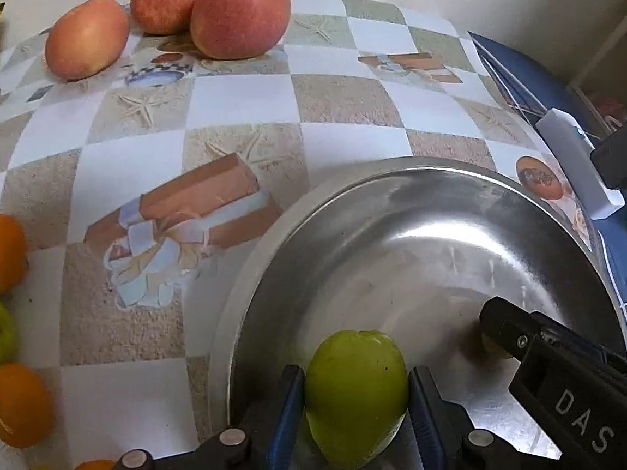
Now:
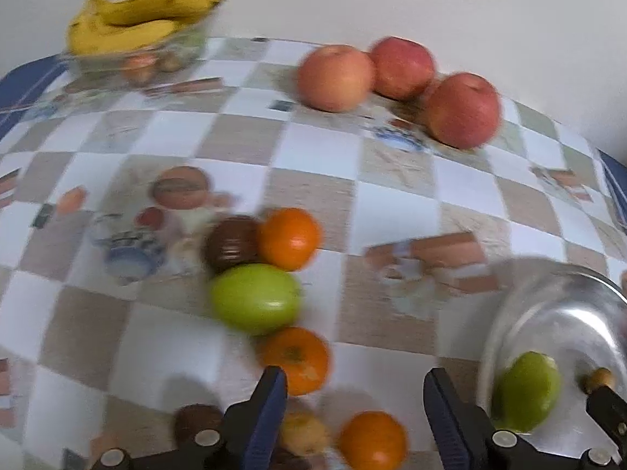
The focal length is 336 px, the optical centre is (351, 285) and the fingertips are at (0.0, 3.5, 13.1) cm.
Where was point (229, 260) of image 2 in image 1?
out of view
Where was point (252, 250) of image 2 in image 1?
out of view
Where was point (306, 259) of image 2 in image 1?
[19, 270]
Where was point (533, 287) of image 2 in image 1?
[325, 201]
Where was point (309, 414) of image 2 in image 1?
out of view
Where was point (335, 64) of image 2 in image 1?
[71, 24]
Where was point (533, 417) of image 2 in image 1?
[361, 440]
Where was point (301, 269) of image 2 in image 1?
[19, 284]
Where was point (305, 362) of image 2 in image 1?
out of view
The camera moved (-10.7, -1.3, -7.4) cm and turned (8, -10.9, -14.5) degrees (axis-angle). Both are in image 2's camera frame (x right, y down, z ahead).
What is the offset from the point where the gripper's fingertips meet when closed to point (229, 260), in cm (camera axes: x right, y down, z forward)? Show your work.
Match in image 1: out of view, so can't triangulate
Depth ~ 18.1 cm
Right of the camera ~ -6.9 cm
Down from the camera ~ -1.4 cm
Offset = (right, down, depth) - fingertips = (-6.9, -1.4, 18.1) - (0.0, 3.5, 13.1) = (-6.9, -4.9, 5.0) cm
Between the fingers? no
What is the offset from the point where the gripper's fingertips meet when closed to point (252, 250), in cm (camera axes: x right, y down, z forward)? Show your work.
Match in image 1: out of view, so can't triangulate
Depth ~ 18.7 cm
Right of the camera ~ -5.7 cm
Down from the camera ~ -2.0 cm
Offset = (right, down, depth) - fingertips = (-5.7, -2.0, 18.7) - (0.0, 3.5, 13.1) = (-5.7, -5.5, 5.6) cm
Between the fingers? no
